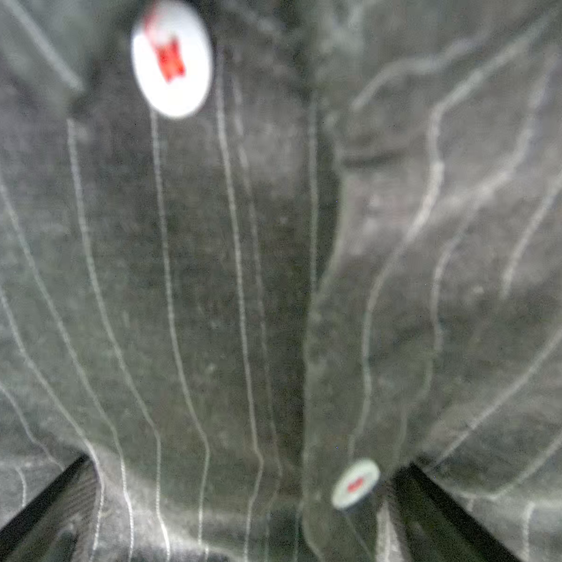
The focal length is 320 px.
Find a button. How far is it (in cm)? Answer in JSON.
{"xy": [169, 43], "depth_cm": 4.6}
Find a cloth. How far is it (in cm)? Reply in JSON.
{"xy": [259, 262], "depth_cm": 6.3}
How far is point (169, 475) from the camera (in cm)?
8.8
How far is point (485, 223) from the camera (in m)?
0.057
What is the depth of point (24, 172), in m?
0.056
